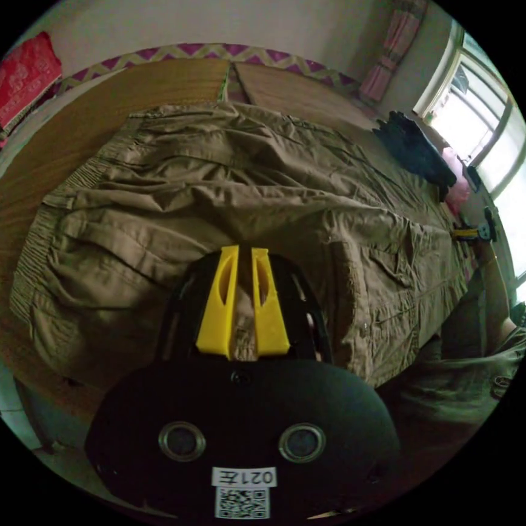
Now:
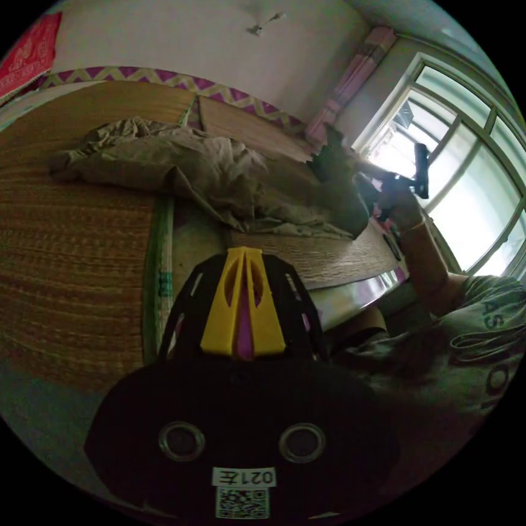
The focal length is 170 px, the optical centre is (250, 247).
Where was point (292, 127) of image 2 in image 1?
[344, 86]
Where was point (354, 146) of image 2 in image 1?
[416, 110]
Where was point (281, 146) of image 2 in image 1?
[341, 111]
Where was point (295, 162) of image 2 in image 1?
[361, 132]
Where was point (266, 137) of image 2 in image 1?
[322, 101]
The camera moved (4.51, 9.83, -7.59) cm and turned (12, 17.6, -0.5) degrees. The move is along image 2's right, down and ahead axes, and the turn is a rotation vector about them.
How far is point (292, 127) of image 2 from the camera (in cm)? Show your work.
Match in image 1: (344, 86)
Lens distortion: too large to triangulate
Depth ≈ 189.6 cm
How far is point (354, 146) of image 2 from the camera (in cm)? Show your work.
Match in image 1: (416, 110)
Lens distortion: too large to triangulate
Depth ≈ 151.6 cm
